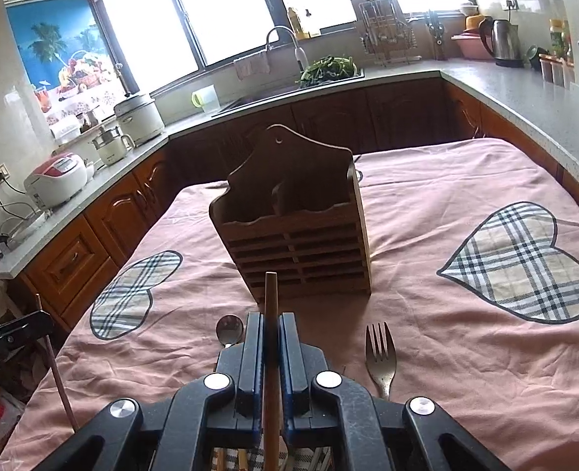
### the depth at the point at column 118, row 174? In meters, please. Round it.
Maybe 1.20 m.

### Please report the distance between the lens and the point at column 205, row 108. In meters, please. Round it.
Close to 1.74 m.

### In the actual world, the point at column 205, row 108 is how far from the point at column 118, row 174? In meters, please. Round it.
Approximately 0.78 m.

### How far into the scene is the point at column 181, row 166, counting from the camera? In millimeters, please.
1646 mm from the camera.

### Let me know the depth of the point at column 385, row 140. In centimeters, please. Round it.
It's roughly 133 cm from the lens.

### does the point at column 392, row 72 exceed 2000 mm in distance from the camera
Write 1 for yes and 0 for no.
0

